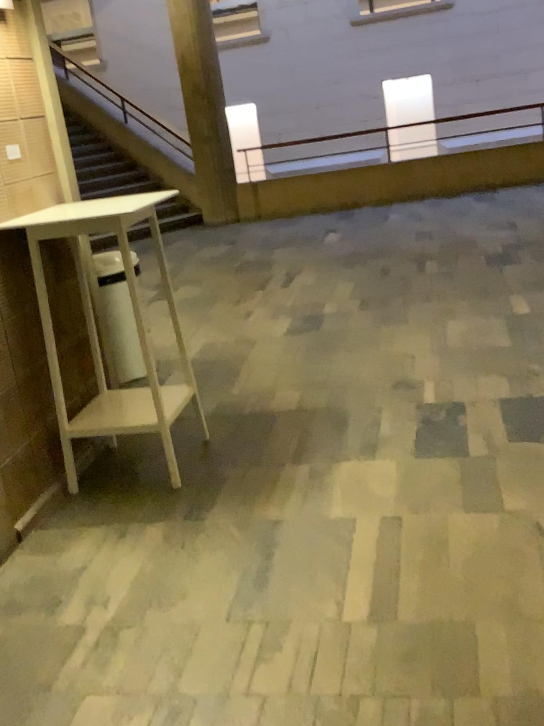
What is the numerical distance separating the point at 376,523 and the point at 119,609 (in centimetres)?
92

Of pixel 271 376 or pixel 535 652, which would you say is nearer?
pixel 535 652

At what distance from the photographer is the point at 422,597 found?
2.54m

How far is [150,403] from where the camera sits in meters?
3.65

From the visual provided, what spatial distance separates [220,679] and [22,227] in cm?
184

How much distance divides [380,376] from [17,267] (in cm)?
198

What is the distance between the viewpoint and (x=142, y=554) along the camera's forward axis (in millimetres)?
3014

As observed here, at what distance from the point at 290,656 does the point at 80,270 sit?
1.90 meters

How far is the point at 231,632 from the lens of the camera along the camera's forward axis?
8.25 ft

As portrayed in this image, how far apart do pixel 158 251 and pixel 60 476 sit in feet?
3.52

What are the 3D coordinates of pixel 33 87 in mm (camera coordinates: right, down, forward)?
(-1055, -1215, 3568)

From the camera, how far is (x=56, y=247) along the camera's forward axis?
11.4 feet

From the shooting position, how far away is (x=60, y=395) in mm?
3541

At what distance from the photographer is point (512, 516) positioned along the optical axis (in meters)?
2.90

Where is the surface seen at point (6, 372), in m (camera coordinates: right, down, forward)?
(-1.05, 0.04, 3.25)

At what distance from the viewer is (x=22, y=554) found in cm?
311

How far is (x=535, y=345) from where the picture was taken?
4502mm

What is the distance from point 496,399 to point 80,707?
2346mm

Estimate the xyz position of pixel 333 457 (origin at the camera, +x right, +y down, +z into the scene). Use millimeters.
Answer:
(258, 397, 3554)
